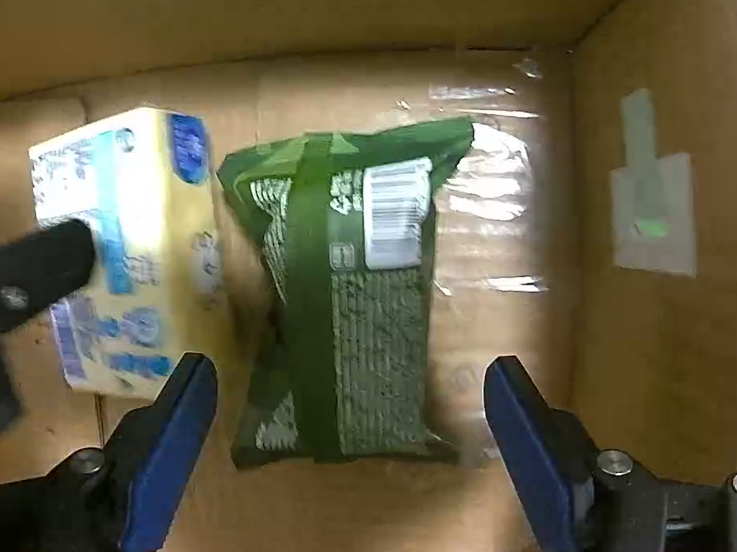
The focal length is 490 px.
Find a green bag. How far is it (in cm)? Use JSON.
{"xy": [353, 284], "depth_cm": 11.1}
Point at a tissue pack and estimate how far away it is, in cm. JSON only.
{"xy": [137, 244], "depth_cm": 12.2}
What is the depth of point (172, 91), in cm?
16.5
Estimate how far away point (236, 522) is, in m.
0.168
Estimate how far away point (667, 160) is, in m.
0.101
